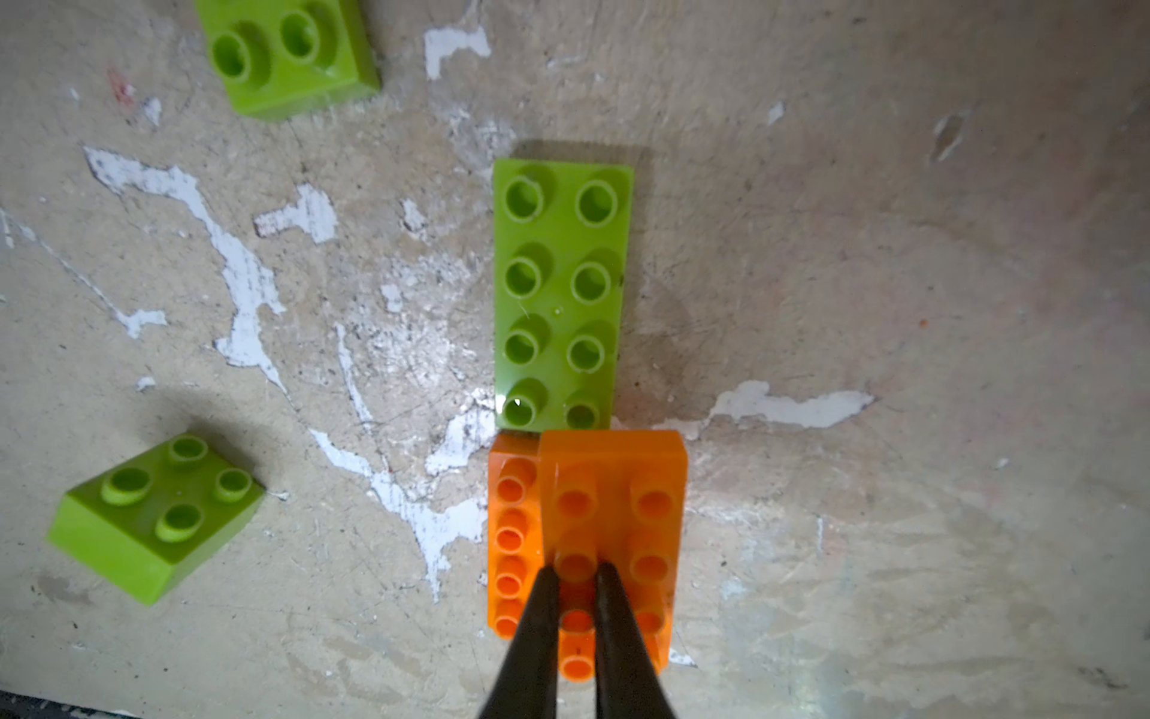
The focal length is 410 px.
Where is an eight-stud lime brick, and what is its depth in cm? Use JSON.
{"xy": [289, 53], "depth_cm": 8.3}
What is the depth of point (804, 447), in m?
0.12
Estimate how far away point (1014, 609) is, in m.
0.13
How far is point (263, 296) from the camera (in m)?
0.12
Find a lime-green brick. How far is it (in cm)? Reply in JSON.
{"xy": [560, 203], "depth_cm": 9.1}
